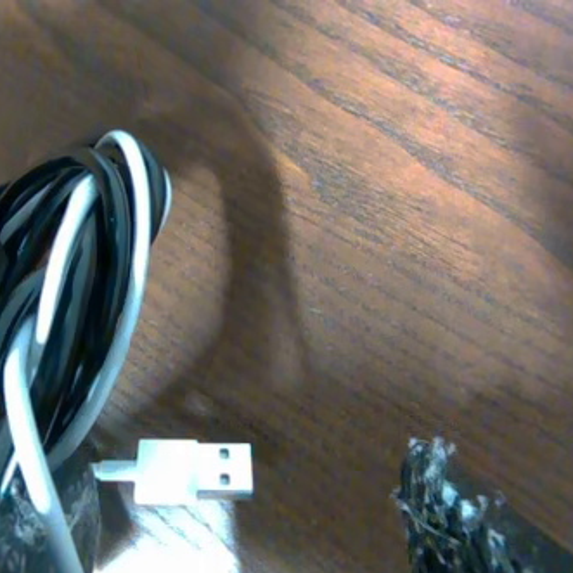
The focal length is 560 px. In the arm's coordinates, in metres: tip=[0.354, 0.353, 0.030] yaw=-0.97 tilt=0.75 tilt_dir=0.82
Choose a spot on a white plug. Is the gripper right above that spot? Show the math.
White plug: pixel (193, 468)
Spot straight below the gripper: (265, 507)
Offset right in the picture ≈ -0.015 m
Offset up in the picture ≈ 0.009 m
Picture right, in the arm's axes = (cos(yaw), sin(yaw)) = (cos(-0.97), sin(-0.97)) = (0.565, -0.825)
Picture up, in the arm's axes = (-sin(yaw), cos(yaw)) = (0.825, 0.565)
Move = offset right × picture right + offset up × picture up = -0.015 × (0.565, -0.825) + 0.009 × (0.825, 0.565) = (-0.001, 0.017) m
Target = tip + move = (0.354, 0.353) + (-0.001, 0.017) = (0.353, 0.370) m
Distance to move = √((-0.001)² + 0.017²) = 0.017 m
Lined up (within 0.02 m)? 0.017 < 0.02, so yes
